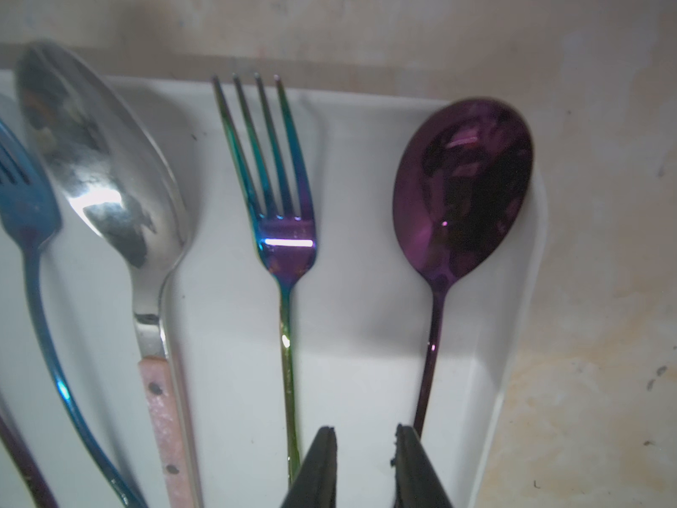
Query: In a straight line, how far is the white plastic tray at column 524, row 316 from the fingertips?
a) 170 millimetres
b) 104 millimetres
c) 64 millimetres
d) 39 millimetres
Result: c)
Query: How far in the gripper's pointing direction does the rainbow-tinted metal fork at column 283, row 245 lie beyond the fingertips? Report lengths in millimeters.
Result: 29 millimetres
Query: From what the wrist cam shows, up or down to be dead-on the rainbow-tinted metal fork at column 283, row 245?
a) down
b) up
Result: b)
Query: How far across, left or right, is the rainbow-tinted metal fork at column 283, row 245 from the jaws?
a) 36 millimetres left
b) 36 millimetres right
Result: a)
